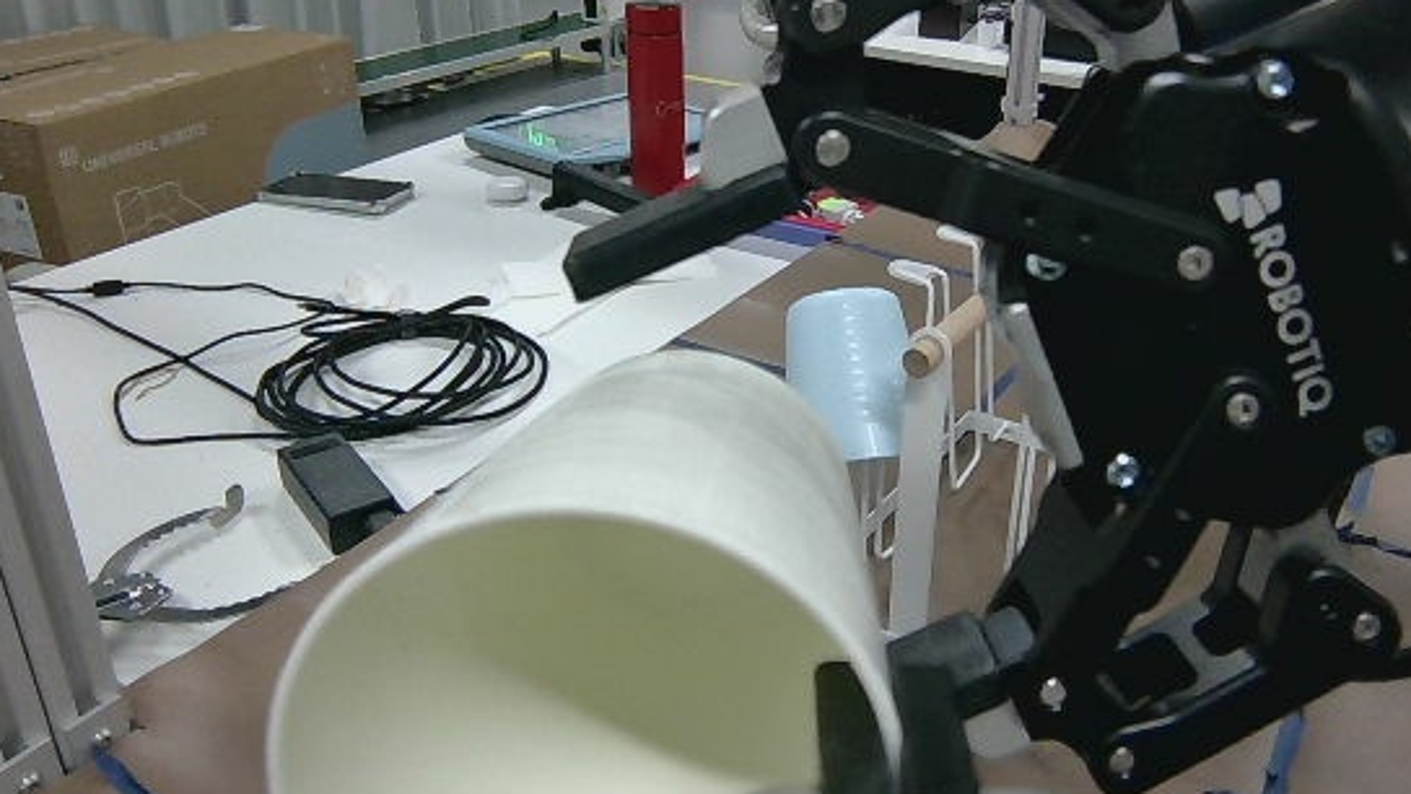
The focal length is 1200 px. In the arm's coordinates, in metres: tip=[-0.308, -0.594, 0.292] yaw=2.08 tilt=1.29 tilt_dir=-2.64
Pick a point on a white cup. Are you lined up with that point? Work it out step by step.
White cup: at (574, 662)
Going straight down, the gripper lands: below the picture
Gap right in the picture ≈ -0.050 m
Gap up in the picture ≈ 0.031 m
Picture right, in the arm's axes = (cos(yaw), sin(yaw)) = (cos(2.08), sin(2.08)) = (-0.487, 0.873)
Picture up, in the arm's axes = (-sin(yaw), cos(yaw)) = (-0.873, -0.487)
Move = gap right × picture right + gap up × picture up = -0.050 × (-0.487, 0.873) + 0.031 × (-0.873, -0.487) = (-0.003, -0.059) m
New position = tip + move = (-0.308, -0.594) + (-0.003, -0.059) = (-0.311, -0.653) m
Distance to move = √((-0.003)² + (-0.059)²) = 0.059 m
Lined up (within 0.02 m)? 0.059 ≥ 0.02, so no
